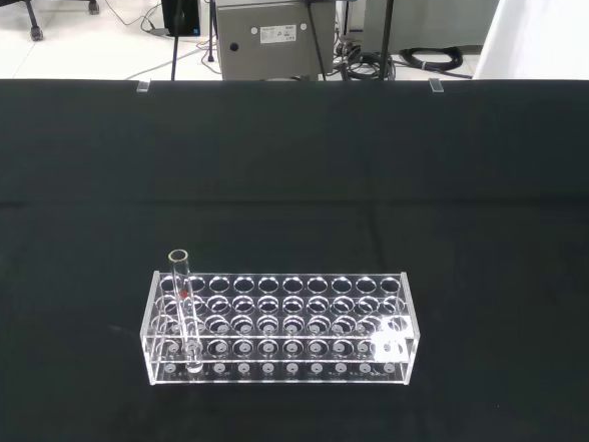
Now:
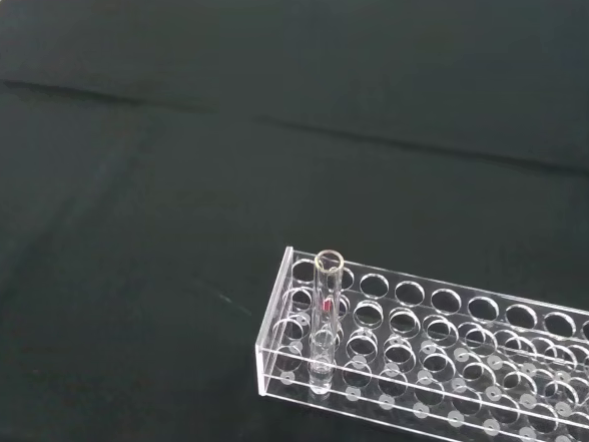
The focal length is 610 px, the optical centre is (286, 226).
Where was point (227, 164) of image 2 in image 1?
[100, 237]
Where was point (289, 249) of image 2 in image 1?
[156, 272]
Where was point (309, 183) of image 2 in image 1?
[167, 239]
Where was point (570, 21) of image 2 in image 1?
[340, 104]
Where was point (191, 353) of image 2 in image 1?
[94, 369]
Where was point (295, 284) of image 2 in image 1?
[163, 293]
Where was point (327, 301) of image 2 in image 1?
[184, 288]
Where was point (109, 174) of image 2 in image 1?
[3, 261]
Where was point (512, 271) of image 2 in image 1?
[321, 269]
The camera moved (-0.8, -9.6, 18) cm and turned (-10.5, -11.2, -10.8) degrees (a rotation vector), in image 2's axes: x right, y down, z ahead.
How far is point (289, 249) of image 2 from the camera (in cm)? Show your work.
Same point in image 1: (156, 272)
Lens distortion: small
With the camera's turn undone = (156, 272) rotated by (10.5, 11.2, 10.8) degrees = (281, 147)
Shift in y = 147 - 249 = -102 px
Pixels from centre = 147 - 226 = -79 px
Depth = (focal length * move down - pixels from centre * move ahead) / shift = (610 * (-9.6) - (-79) * 18) / (-102) = (-5856 - (-1422)) / (-102) = -4434 / (-102) = 43.5 cm
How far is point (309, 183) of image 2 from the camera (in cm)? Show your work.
Same point in image 1: (167, 239)
Lens distortion: small
With the camera's turn undone = (167, 239) rotated by (10.5, 11.2, 10.8) degrees = (297, 116)
Shift in y = 116 - 183 = -67 px
Pixels from centre = 116 - 226 = -110 px
Depth = (focal length * move down - pixels from centre * move ahead) / shift = (610 * (-9.6) - (-110) * 18) / (-67) = (-5856 - (-1980)) / (-67) = -3876 / (-67) = 57.9 cm
